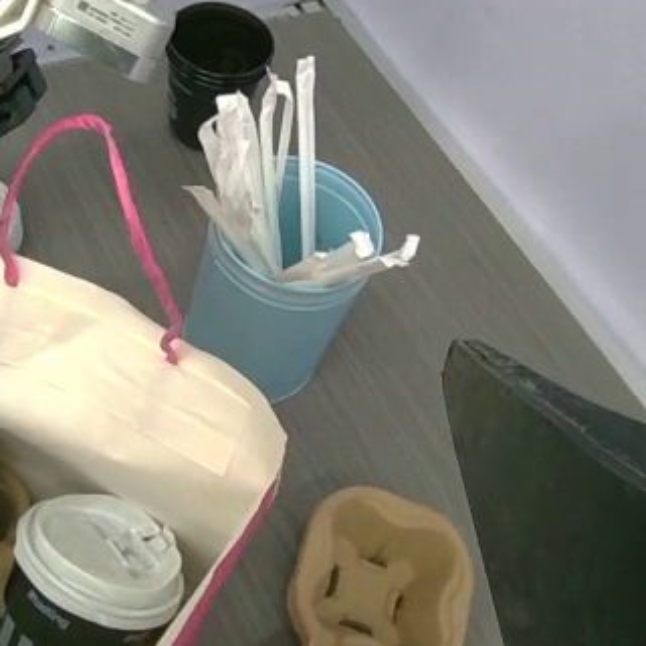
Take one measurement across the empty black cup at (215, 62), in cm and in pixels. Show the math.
True span ~ 12.5 cm
Endpoints: (187, 147), (234, 7)
Span in pixels = sqrt((234 - 187)**2 + (147 - 7)**2) = 148 px
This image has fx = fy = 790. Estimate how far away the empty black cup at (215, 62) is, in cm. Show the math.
Distance from the camera = focal length * true span / span in pixels = 790 * 12.5 / 148 = 66.7 cm
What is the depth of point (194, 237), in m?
0.656
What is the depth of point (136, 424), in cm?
32.4
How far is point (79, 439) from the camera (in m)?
0.346
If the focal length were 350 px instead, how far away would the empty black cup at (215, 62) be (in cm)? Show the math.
Distance from the camera = focal length * true span / span in pixels = 350 * 12.5 / 148 = 29.6 cm
